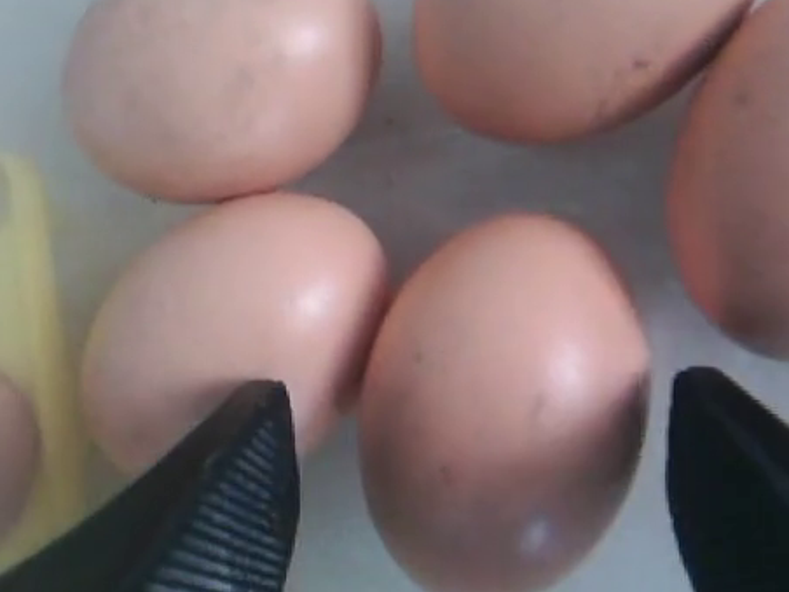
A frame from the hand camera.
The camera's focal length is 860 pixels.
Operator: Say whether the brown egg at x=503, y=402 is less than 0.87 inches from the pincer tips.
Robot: Yes
